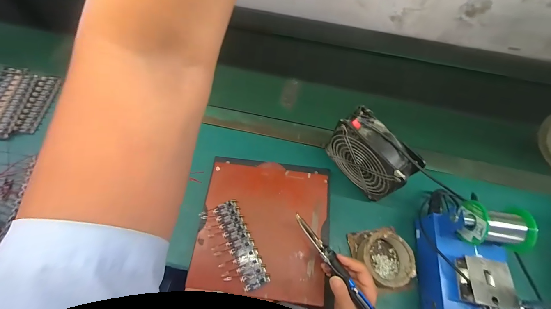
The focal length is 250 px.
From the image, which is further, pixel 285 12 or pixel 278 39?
pixel 285 12

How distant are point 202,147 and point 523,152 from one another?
73.0cm

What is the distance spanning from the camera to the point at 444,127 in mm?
717

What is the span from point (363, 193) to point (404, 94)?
0.448 meters

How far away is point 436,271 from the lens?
0.413 metres

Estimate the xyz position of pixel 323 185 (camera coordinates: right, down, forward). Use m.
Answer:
(0.096, 0.062, 0.497)

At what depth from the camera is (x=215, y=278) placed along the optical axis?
41.1 centimetres

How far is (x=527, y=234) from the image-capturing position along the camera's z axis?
373mm

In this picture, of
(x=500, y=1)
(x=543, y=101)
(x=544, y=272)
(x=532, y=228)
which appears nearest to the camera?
(x=532, y=228)

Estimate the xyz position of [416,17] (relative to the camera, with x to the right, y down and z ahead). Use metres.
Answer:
(0.407, -0.396, 0.723)

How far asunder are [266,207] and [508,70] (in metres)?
0.647

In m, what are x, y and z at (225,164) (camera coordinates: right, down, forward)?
(-0.104, 0.021, 0.516)

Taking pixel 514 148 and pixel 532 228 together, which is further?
pixel 514 148

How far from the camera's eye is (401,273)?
0.445 m

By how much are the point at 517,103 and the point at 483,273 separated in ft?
1.434

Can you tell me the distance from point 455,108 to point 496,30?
24.6 cm

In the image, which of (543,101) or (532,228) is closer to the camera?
(532,228)

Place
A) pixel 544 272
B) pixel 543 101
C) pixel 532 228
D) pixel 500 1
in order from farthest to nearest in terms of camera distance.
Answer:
pixel 500 1, pixel 543 101, pixel 544 272, pixel 532 228

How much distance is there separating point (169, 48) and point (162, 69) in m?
0.013

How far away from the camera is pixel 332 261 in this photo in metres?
0.388

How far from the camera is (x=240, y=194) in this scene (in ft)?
1.597

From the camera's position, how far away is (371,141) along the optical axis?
411 mm

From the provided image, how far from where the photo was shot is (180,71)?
0.154 metres
